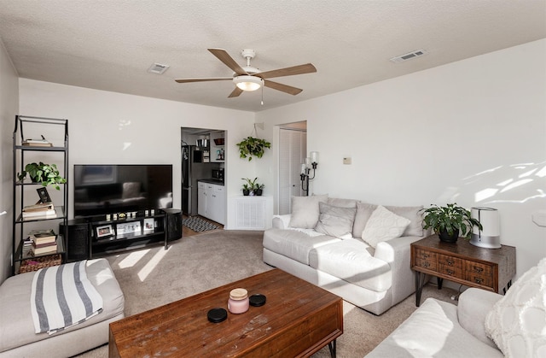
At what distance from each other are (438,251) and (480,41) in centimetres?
201

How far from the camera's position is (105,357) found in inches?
79.0

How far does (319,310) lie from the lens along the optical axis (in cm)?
184

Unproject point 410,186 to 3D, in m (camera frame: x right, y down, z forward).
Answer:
(1.78, 0.10, 3.51)

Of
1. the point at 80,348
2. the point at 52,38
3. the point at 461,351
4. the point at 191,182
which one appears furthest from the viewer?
the point at 191,182

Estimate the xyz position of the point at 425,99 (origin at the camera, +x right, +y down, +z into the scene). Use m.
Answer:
(1.87, -0.97, 3.33)

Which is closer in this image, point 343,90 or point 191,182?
point 343,90

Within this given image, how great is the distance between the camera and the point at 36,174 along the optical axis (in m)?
2.88

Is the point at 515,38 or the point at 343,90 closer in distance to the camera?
the point at 515,38

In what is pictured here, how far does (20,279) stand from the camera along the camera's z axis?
7.59 ft

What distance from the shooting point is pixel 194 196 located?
7270 millimetres

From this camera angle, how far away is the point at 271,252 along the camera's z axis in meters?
3.66

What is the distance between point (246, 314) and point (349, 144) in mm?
3152

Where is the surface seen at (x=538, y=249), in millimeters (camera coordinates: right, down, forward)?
(2505, 659, 2564)

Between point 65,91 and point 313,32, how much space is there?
12.5ft

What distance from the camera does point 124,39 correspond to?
2520 millimetres

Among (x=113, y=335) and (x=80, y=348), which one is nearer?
(x=113, y=335)

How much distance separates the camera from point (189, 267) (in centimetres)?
371

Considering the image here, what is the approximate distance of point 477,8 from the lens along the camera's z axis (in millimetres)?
2031

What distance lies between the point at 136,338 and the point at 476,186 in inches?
133

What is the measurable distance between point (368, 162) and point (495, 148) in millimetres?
1477

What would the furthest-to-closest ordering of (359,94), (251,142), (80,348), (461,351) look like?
(251,142), (359,94), (80,348), (461,351)

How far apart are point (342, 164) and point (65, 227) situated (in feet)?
12.9
